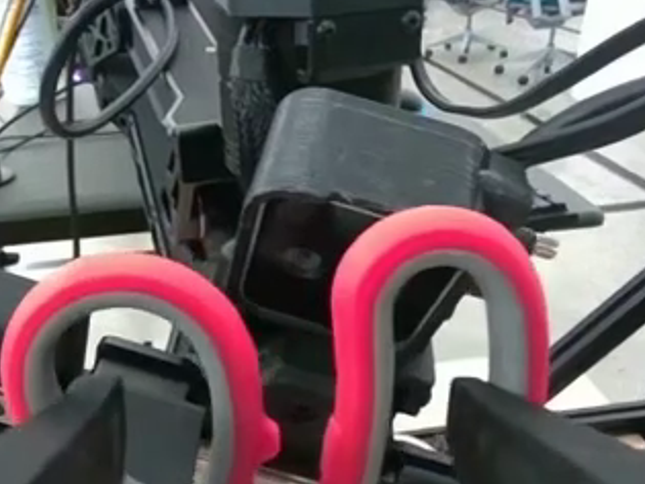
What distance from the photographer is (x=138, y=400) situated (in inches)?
4.82

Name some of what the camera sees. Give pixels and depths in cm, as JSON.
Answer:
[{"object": "red scissors", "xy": [234, 468], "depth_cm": 10.4}]

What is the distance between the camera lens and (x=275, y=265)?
14.0 centimetres

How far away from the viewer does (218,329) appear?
0.320 ft

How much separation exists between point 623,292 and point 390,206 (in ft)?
1.297

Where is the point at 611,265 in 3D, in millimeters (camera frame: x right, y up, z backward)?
(1129, -100, -2800)

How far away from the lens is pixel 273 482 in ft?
0.499

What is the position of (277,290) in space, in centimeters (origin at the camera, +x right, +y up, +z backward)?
(-1.0, -1.1, -14.3)

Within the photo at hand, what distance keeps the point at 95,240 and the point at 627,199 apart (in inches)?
121.90

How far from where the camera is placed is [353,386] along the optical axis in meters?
0.103

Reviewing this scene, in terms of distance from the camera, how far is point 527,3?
16.758ft

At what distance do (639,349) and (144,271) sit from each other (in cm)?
205.9

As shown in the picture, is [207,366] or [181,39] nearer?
[207,366]

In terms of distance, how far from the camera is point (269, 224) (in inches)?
5.31

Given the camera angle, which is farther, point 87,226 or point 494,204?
point 87,226

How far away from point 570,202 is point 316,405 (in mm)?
745

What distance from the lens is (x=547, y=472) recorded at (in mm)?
83

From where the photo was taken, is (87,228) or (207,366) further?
(87,228)
